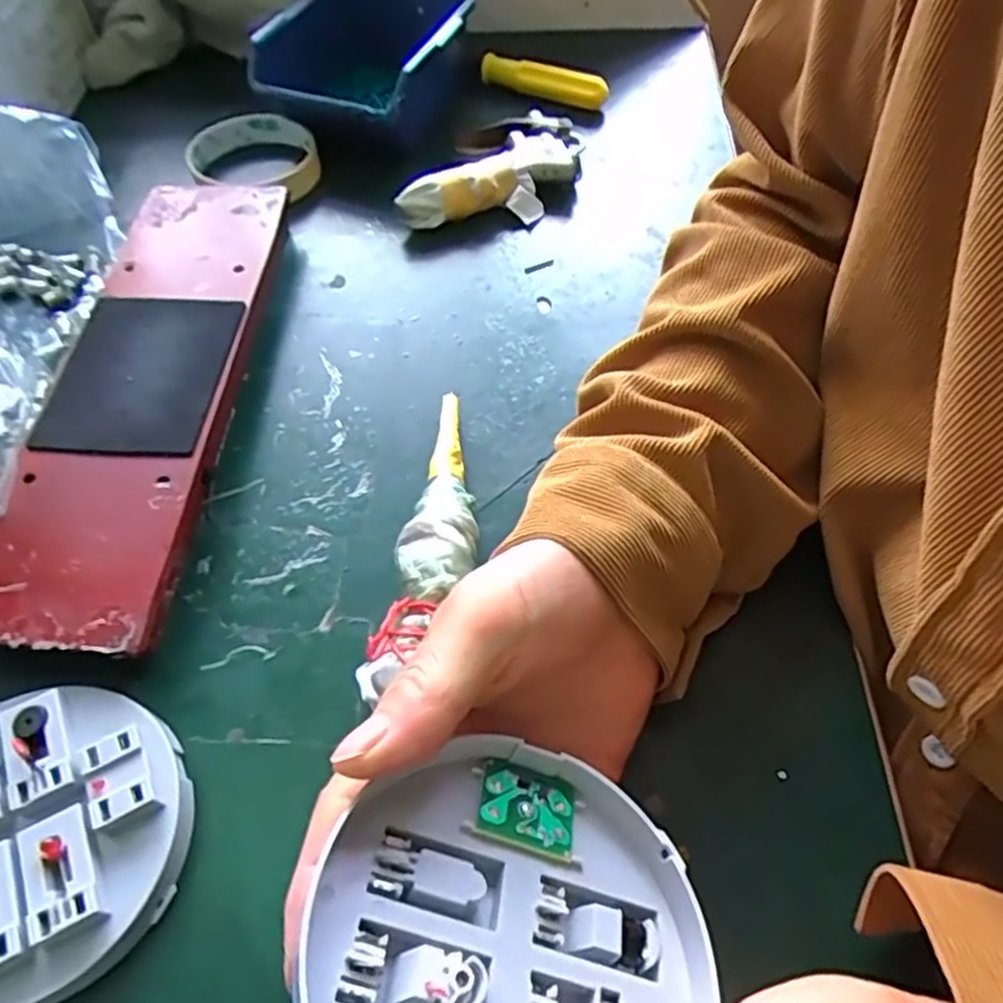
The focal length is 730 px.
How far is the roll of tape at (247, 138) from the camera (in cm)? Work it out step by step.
Edges: (187, 143), (321, 170)
Physical span parallel to the image plane ≈ 9.0 cm
Apparent span = √((321 - 187)² + (170 - 143)²) = 137 px
Distance = focal length · physical span / apparent span = 730 · 9.0 / 137 = 48.0 cm
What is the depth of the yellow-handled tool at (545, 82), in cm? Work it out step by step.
Edges: (481, 68), (609, 95)
Physical span parallel to the image plane ≈ 9.3 cm
Apparent span = √((609 - 481)² + (95 - 68)²) = 131 px
Distance = focal length · physical span / apparent span = 730 · 9.3 / 131 = 51.8 cm
